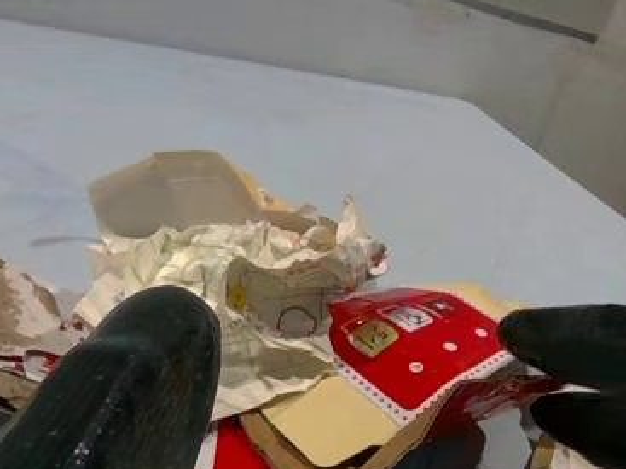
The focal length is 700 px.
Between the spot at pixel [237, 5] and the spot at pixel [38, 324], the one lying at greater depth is the spot at pixel [237, 5].
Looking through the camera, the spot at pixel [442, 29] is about 0.862 meters away.
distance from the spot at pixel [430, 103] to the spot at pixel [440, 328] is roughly 0.597 meters
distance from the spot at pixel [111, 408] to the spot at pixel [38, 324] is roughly 0.194 meters
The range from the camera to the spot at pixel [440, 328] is 0.291 meters.
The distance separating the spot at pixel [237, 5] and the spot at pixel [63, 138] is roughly 0.428 meters.
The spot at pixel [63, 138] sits 0.475 meters from the camera.
